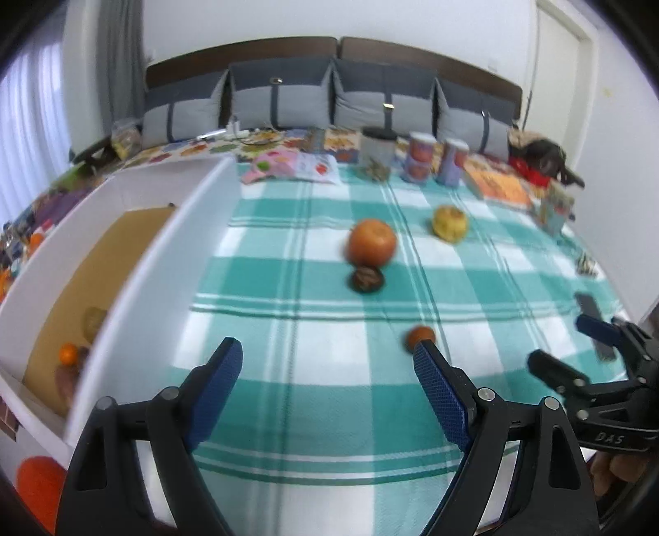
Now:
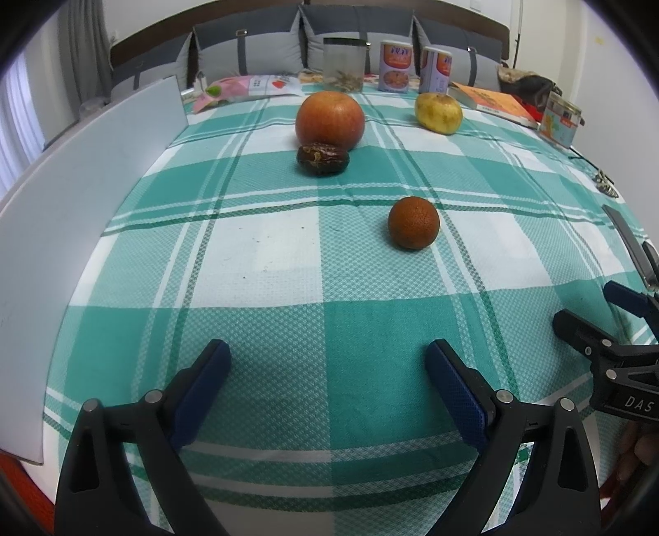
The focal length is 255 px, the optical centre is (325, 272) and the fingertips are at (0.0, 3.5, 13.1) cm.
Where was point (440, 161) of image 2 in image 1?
[444, 276]
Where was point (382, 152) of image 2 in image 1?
[405, 270]
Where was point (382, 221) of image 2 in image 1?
[402, 336]
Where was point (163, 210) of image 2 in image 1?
[250, 302]
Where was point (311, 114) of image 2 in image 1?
[361, 244]
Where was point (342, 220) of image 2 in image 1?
[380, 333]
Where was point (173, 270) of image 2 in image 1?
[274, 356]
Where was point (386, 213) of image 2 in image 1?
[405, 329]
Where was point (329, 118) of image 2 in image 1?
[373, 248]
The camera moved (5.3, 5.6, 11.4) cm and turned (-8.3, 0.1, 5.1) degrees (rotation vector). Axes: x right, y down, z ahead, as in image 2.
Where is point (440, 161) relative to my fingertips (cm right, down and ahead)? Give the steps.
Same point in image 1: (444, 276)
Lens distortion: too large to triangulate
Depth by eye: about 22.4 cm
Right of the camera: about 11.7 cm
Down from the camera: about -11.3 cm
Offset = (right, down, depth) - fingertips = (11.7, -11.3, 22.4) - (0.0, 3.5, 13.1) = (11.7, -14.8, 9.3) cm
If I closed now, would that point be between the fingertips? no
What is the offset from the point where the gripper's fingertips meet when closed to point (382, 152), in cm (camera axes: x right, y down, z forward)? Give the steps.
Same point in image 1: (405, 270)
Lens distortion: too large to triangulate
Depth by eye: about 22.9 cm
Right of the camera: about 5.6 cm
Down from the camera: about -11.9 cm
Offset = (right, down, depth) - fingertips = (5.6, -11.9, 22.9) - (0.0, 3.5, 13.1) = (5.6, -15.4, 9.8) cm
If I closed now, would that point be between the fingertips? no
